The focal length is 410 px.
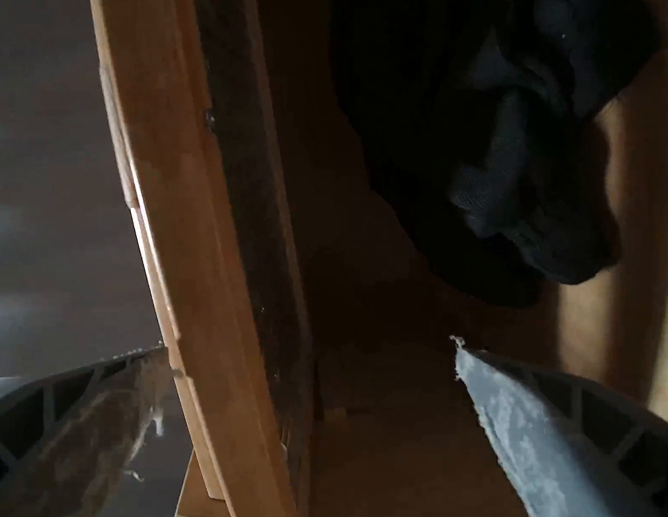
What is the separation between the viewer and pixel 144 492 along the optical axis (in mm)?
1110

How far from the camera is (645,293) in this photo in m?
0.157

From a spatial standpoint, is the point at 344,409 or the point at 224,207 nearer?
the point at 224,207

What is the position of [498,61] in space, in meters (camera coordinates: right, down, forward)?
(0.070, -0.084, 0.166)

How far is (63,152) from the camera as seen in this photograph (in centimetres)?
90.7

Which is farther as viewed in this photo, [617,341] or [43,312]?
[43,312]

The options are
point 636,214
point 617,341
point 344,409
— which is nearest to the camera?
point 636,214

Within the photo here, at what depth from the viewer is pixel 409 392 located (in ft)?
0.931

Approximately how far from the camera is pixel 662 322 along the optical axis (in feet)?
0.491

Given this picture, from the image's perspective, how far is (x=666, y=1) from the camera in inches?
4.57

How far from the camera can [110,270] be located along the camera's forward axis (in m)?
0.977

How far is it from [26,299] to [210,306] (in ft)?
3.825

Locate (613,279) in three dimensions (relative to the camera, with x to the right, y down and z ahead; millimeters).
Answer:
(125, 10, 176)

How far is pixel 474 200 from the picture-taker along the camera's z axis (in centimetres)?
17.7

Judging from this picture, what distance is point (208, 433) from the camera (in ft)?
0.390

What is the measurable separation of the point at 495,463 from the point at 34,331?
118.1 centimetres

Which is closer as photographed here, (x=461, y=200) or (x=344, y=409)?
(x=461, y=200)

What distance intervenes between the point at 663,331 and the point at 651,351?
1.2cm

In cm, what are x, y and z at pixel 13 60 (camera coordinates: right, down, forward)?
(-76.7, -47.2, 83.7)

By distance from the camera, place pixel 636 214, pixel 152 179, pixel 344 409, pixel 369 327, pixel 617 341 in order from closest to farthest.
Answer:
pixel 152 179
pixel 636 214
pixel 617 341
pixel 344 409
pixel 369 327

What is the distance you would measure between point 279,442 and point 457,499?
108 millimetres

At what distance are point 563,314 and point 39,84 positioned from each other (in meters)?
1.135

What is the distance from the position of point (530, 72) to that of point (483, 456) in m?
0.194
